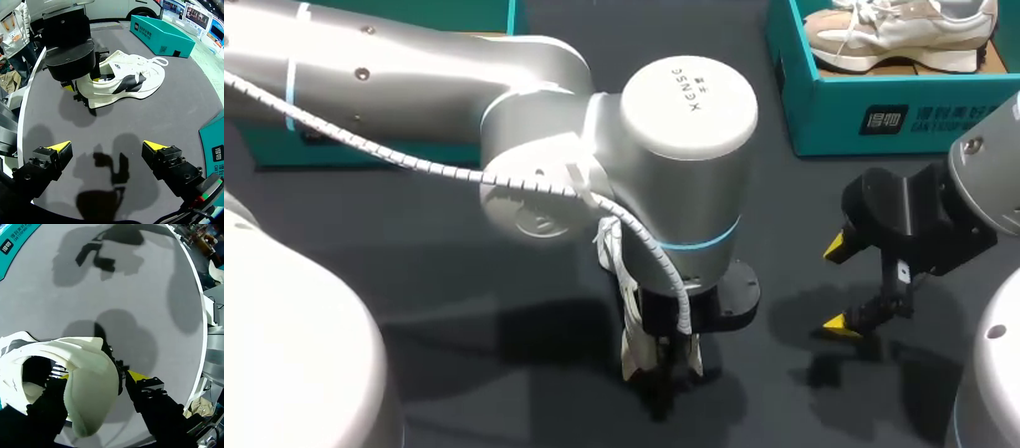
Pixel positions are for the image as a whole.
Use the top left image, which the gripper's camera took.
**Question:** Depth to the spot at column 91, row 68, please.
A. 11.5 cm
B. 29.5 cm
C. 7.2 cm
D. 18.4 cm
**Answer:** A

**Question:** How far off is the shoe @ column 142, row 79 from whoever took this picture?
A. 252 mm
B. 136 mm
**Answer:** A

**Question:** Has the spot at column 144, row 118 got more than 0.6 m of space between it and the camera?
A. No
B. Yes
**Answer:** A

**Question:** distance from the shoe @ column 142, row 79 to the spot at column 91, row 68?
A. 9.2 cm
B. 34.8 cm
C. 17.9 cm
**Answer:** C

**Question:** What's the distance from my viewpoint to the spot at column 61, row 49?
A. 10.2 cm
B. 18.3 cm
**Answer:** A

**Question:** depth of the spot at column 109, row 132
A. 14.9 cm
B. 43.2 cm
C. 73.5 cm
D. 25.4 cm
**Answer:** D

